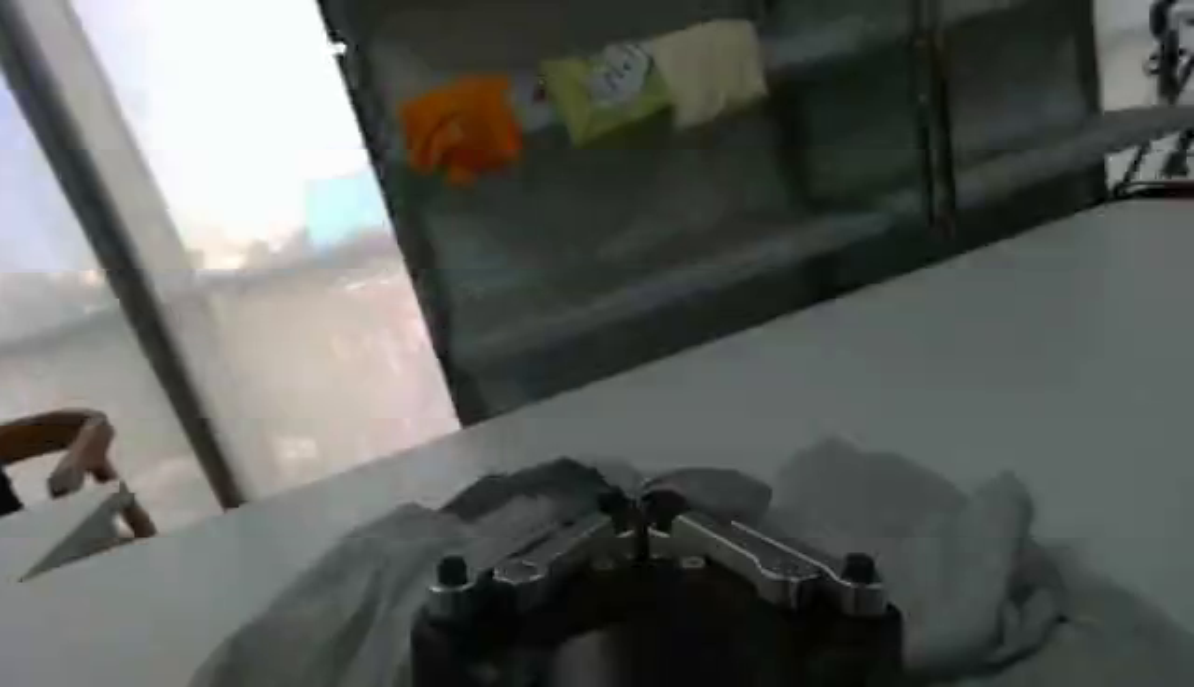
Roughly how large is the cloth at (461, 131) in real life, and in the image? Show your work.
Physical size: about 18.4 cm
Edge pixels: (405, 144), (515, 120)
Apparent size = sqrt((515 - 405)^2 + (144 - 120)^2) = 113 px
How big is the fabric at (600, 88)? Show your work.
Physical size: about 18.6 cm
Edge pixels: (557, 106), (653, 66)
Apparent size = sqrt((653 - 557)^2 + (106 - 66)^2) = 104 px
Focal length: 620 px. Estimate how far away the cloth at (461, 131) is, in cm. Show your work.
Depth = focal length * physical size / apparent size = 620 * 18.4 / 113 = 101.0 cm
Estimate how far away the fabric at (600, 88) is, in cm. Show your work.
Depth = focal length * physical size / apparent size = 620 * 18.6 / 104 = 110.9 cm
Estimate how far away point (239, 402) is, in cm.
161.7
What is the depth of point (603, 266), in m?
1.419
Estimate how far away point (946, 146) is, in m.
1.123
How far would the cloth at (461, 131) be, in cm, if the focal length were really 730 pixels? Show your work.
Depth = focal length * physical size / apparent size = 730 * 18.4 / 113 = 118.9 cm
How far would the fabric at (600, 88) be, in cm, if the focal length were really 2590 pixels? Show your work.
Depth = focal length * physical size / apparent size = 2590 * 18.6 / 104 = 463.2 cm
